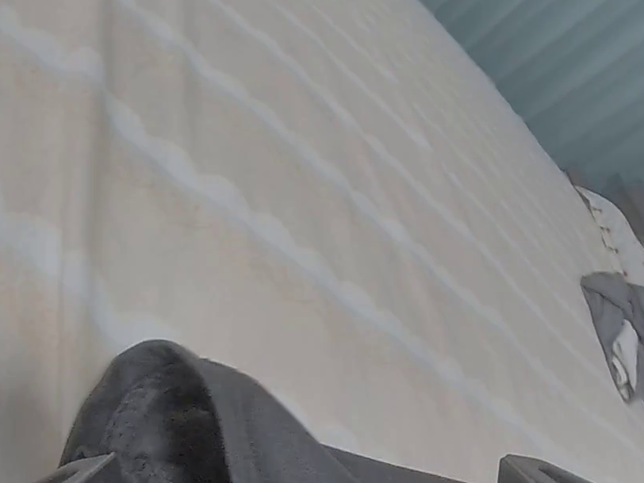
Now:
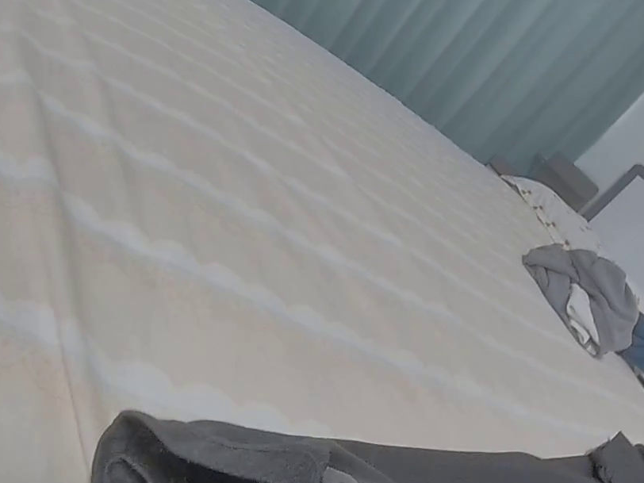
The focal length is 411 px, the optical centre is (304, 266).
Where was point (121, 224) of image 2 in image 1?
[169, 146]
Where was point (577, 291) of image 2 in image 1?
[628, 329]
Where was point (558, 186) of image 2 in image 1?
[630, 213]
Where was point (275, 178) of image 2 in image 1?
[354, 131]
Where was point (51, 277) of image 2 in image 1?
[69, 194]
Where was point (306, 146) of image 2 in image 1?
[393, 105]
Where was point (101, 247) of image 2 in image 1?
[139, 169]
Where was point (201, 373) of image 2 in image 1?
[222, 344]
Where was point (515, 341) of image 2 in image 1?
[558, 370]
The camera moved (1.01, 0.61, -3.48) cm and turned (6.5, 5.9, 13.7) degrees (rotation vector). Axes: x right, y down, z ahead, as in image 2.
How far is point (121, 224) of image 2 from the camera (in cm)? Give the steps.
Same point in image 1: (169, 146)
Lens distortion: too large to triangulate
Depth ≈ 20.5 cm
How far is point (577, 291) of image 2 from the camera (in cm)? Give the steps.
Same point in image 1: (628, 329)
Lens distortion: too large to triangulate
Depth ≈ 63.7 cm
